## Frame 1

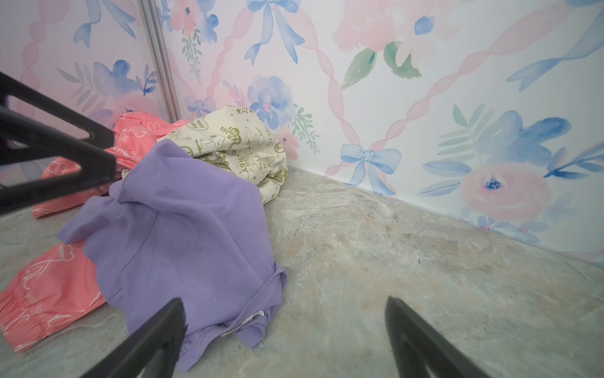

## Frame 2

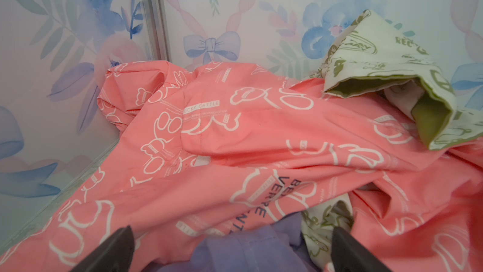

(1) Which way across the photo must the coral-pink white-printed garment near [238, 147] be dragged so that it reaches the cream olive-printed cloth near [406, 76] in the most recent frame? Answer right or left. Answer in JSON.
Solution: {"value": "right"}
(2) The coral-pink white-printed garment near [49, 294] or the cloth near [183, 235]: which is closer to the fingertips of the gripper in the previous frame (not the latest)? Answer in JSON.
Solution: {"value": "cloth"}
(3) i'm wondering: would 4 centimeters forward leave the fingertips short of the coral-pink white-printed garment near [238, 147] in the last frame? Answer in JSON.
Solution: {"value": true}
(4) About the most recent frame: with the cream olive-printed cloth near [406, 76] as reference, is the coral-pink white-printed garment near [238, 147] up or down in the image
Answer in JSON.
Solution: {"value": "down"}
